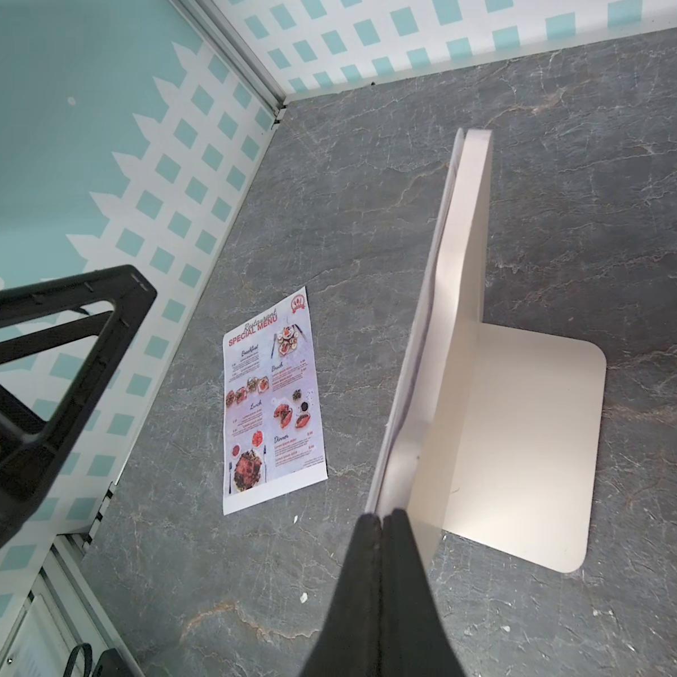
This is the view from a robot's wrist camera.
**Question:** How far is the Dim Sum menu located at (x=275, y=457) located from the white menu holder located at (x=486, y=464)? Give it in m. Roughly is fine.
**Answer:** 0.22 m.

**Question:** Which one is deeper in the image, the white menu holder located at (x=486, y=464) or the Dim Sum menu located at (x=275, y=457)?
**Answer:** The Dim Sum menu.

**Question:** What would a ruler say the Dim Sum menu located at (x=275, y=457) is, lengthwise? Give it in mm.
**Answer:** 207 mm.

